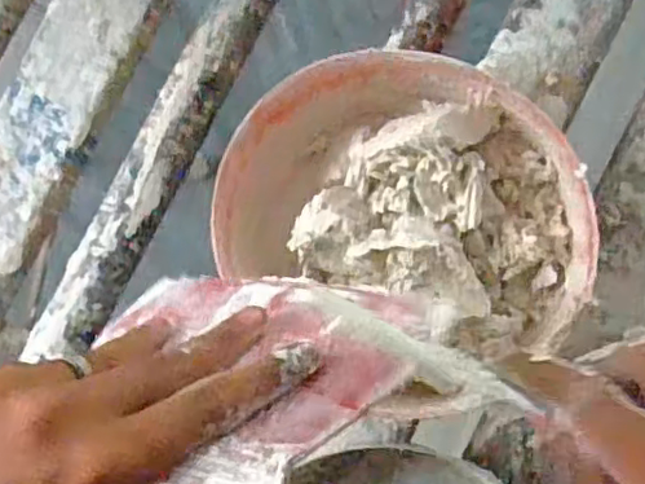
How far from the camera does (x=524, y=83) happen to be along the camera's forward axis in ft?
1.60

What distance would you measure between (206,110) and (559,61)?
0.24m

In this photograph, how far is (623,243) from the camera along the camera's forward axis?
480 mm

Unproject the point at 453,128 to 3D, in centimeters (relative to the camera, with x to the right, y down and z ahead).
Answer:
(7.6, -6.6, 44.8)

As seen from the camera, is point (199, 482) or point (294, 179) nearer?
point (199, 482)

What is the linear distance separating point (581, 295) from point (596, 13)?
0.630 feet

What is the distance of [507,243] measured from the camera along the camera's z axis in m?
0.45

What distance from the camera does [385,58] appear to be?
1.485 ft

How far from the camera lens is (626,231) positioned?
0.48 meters

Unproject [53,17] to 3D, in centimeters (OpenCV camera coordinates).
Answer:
(-18.7, -15.6, 54.2)

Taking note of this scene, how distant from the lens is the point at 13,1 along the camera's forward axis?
558 millimetres

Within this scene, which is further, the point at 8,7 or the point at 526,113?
the point at 8,7

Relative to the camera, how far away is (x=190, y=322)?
1.180 ft

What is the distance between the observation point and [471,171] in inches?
17.57

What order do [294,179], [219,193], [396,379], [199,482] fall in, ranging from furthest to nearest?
[294,179] → [219,193] → [396,379] → [199,482]

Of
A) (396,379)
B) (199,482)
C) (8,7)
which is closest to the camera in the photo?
(199,482)

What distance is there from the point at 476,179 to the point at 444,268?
55 mm

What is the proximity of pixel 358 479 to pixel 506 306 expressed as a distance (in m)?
0.14

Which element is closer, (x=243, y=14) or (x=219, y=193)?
(x=219, y=193)

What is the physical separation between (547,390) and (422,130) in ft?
0.66

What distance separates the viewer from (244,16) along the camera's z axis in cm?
53.1

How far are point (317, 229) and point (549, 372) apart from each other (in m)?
0.20

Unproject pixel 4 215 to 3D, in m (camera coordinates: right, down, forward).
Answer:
(-0.217, -0.018, 0.533)
